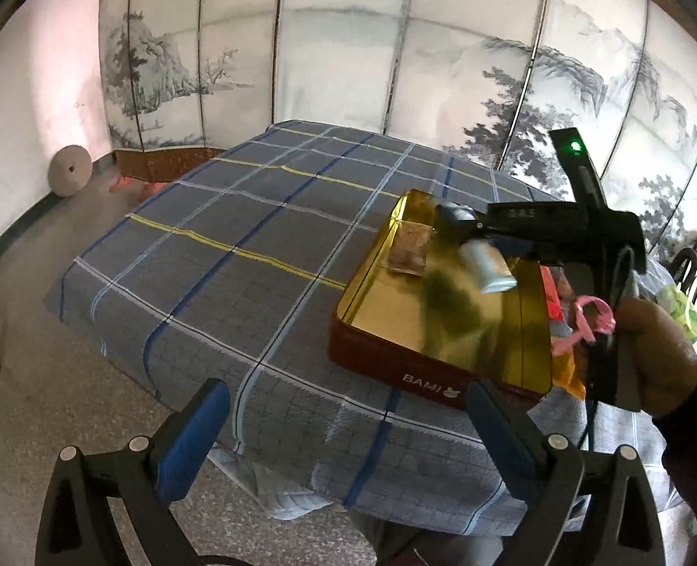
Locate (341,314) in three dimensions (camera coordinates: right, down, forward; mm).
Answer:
(-5, 21, 199)

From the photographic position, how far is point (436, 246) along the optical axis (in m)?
0.33

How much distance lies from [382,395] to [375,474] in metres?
0.06

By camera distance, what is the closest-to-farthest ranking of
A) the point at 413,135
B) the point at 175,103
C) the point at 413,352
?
the point at 413,352
the point at 413,135
the point at 175,103

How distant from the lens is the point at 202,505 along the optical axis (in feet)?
1.77

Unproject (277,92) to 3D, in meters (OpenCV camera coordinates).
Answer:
(-0.307, -0.836, 1.063)

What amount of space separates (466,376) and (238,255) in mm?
253

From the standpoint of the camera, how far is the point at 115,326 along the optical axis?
0.726 ft

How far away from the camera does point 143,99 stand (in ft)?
3.78

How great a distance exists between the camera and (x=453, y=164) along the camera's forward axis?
23.94 inches

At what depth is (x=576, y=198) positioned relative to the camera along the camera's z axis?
6.10 inches

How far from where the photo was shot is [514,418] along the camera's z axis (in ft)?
0.25

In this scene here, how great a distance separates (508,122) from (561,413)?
1082 mm

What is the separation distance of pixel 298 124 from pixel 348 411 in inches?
28.69

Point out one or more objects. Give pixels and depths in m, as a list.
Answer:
- tin (398,316): 0.262 m
- small orange snack packet (409,253): 0.310 m

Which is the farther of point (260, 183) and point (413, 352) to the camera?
point (260, 183)

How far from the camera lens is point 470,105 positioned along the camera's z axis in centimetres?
90.2

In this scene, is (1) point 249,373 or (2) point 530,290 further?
(2) point 530,290
